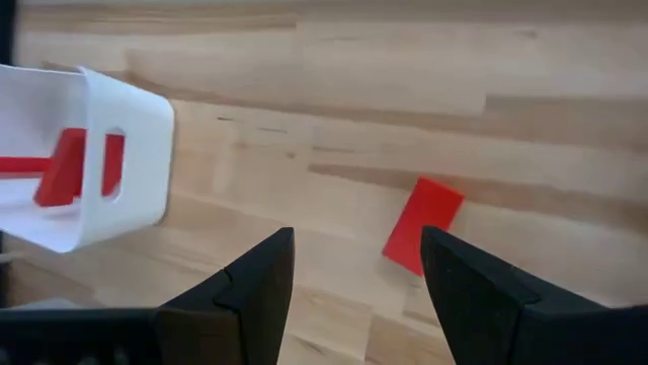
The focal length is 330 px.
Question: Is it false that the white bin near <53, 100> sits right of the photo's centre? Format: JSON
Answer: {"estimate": "yes"}

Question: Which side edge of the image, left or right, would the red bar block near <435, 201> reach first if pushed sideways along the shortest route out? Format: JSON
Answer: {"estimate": "right"}

